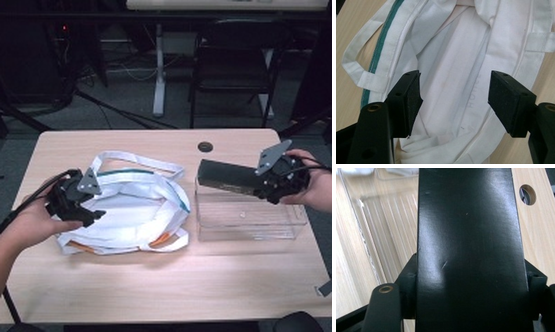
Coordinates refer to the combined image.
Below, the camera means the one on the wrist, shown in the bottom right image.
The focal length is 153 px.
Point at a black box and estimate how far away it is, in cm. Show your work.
Location: (471, 238)
Endpoints: (418, 252), (523, 252)
Size in the image = 523 − 418 = 105 px
True size ≈ 5.2 cm
Depth = focal length × true size / size in the image = 153 × 5.2 / 105 = 7.6 cm
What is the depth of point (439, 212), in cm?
7.9
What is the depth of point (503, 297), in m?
0.072
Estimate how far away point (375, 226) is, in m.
0.228
